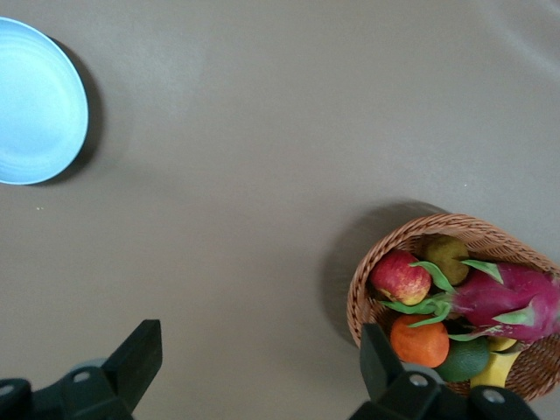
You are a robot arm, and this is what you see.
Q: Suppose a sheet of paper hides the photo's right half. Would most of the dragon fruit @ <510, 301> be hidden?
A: yes
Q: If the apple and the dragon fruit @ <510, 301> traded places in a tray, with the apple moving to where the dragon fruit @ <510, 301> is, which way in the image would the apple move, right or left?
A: right
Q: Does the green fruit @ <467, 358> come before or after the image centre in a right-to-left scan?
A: before
